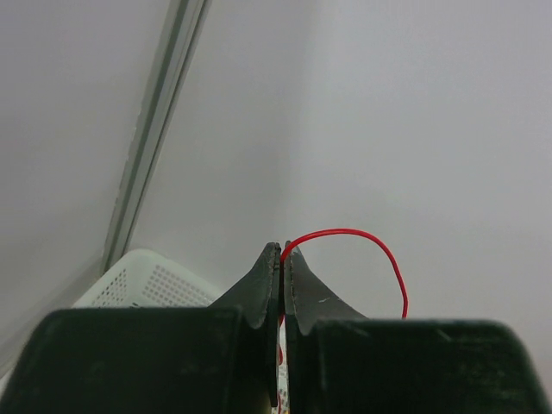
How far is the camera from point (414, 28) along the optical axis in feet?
1.077

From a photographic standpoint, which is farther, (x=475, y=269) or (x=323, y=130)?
(x=475, y=269)

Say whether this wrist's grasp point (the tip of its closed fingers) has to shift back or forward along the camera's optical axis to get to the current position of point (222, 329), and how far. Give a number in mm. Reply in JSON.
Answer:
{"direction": "back", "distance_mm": 115}

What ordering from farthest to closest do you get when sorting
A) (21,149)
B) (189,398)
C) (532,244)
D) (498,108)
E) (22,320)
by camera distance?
1. (22,320)
2. (532,244)
3. (498,108)
4. (21,149)
5. (189,398)

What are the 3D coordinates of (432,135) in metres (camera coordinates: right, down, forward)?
(0.169, -0.080, 0.373)

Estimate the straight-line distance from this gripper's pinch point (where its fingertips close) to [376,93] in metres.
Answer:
0.282

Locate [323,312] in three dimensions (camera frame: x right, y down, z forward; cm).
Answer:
(0.4, 1.1, 3.4)

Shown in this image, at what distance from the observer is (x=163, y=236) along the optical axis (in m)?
0.591

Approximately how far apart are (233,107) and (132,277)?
14.53 inches

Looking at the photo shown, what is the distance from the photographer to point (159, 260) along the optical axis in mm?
606

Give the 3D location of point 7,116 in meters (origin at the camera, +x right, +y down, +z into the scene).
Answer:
(-0.213, -0.071, 0.260)

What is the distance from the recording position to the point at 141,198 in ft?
1.789

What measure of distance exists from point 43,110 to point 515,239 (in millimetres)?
519

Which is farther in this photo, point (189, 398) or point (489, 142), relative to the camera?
point (489, 142)

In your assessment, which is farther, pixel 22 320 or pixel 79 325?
pixel 22 320

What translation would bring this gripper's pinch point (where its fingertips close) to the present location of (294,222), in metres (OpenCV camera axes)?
(0.020, 0.003, 0.342)

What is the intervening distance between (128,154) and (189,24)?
204mm

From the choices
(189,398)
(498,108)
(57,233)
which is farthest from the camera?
(57,233)

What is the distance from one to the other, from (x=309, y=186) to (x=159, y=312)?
42.3 centimetres

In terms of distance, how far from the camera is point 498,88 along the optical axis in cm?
33.2

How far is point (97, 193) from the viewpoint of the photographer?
0.464 meters

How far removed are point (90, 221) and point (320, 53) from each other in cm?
39.7

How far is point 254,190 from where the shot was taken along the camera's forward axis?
0.482 metres

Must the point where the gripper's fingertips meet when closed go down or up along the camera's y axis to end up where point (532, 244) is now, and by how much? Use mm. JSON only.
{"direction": "down", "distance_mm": 25}

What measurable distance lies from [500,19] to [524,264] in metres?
0.288

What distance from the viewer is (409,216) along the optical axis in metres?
0.432

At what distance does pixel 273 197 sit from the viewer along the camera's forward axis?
1.569ft
